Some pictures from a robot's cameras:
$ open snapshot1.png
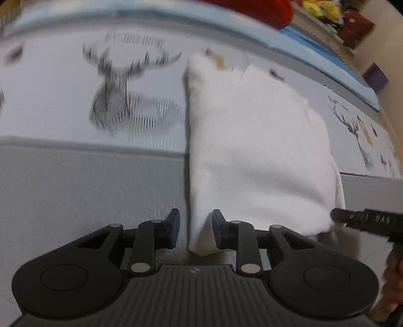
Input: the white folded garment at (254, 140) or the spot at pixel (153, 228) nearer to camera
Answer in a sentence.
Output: Between the white folded garment at (254, 140) and the spot at pixel (153, 228), the one more in the foreground is the spot at pixel (153, 228).
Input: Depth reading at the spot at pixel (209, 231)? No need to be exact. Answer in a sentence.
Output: Measured from the camera, the spot at pixel (209, 231) is 0.16 m away.
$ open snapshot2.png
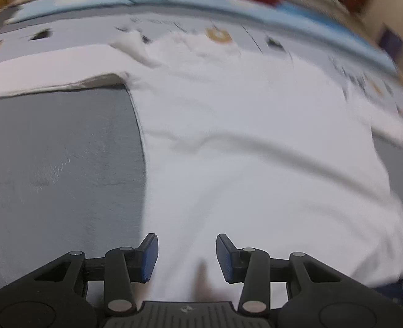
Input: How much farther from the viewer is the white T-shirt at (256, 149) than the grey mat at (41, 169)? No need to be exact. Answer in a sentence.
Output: Relative to the grey mat at (41, 169), the white T-shirt at (256, 149) is further back by 0.08 m.
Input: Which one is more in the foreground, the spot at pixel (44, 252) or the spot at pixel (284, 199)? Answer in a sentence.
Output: Comparing the spot at pixel (44, 252) with the spot at pixel (284, 199), the nearer to the camera is the spot at pixel (44, 252).
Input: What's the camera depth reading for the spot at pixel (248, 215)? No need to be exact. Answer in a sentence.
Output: The image puts the spot at pixel (248, 215) at a depth of 0.25 m.
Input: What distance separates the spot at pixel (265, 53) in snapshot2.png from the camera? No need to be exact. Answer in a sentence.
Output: The estimated depth of the spot at pixel (265, 53) in snapshot2.png from the camera is 0.50 m.
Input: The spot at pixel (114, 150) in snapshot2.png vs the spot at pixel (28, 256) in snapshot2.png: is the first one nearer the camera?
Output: no
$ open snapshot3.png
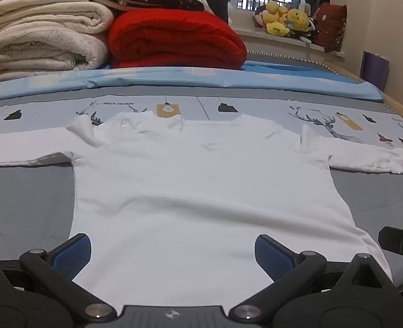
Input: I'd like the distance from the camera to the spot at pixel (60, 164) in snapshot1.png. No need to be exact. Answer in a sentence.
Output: The distance between the lens and the spot at pixel (60, 164) in snapshot1.png is 0.17 m.
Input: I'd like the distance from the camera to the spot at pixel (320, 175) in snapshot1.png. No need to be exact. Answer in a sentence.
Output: The scene depth at the spot at pixel (320, 175) in snapshot1.png is 0.21 m.
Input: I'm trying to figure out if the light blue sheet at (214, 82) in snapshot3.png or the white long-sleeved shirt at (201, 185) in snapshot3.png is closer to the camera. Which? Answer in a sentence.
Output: Of the light blue sheet at (214, 82) in snapshot3.png and the white long-sleeved shirt at (201, 185) in snapshot3.png, the lower depth value goes to the white long-sleeved shirt.
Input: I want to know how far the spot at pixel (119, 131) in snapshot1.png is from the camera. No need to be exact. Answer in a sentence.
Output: In camera coordinates, the spot at pixel (119, 131) in snapshot1.png has a depth of 0.21 m.
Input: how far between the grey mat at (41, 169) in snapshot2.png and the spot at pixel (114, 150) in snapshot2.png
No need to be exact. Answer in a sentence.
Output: As the crow flies, the grey mat at (41, 169) in snapshot2.png to the spot at pixel (114, 150) in snapshot2.png is 0.10 m.
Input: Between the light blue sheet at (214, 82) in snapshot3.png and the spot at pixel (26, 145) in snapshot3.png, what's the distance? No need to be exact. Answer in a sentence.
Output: In the real scene, the light blue sheet at (214, 82) in snapshot3.png and the spot at pixel (26, 145) in snapshot3.png are separated by 0.65 m, point to point.
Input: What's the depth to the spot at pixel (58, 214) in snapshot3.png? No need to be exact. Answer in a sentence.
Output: The camera's distance to the spot at pixel (58, 214) in snapshot3.png comes out to 0.33 m.
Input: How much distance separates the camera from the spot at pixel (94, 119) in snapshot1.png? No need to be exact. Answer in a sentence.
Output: Looking through the camera, the spot at pixel (94, 119) in snapshot1.png is about 0.21 m away.
